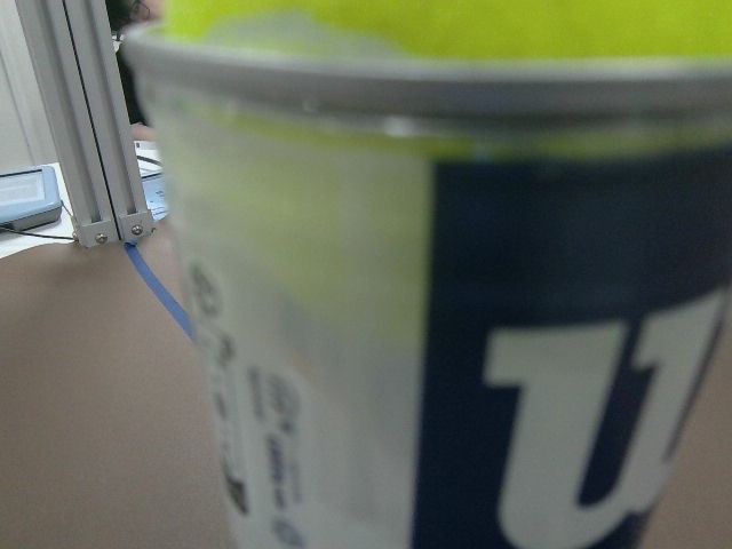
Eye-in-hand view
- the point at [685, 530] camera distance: 24.9 centimetres
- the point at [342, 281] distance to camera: 12.2 centimetres
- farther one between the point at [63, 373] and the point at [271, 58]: the point at [63, 373]
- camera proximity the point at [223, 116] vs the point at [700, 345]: the point at [223, 116]
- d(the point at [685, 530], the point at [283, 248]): 24.3 centimetres
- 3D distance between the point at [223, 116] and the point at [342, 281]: 7.1 centimetres
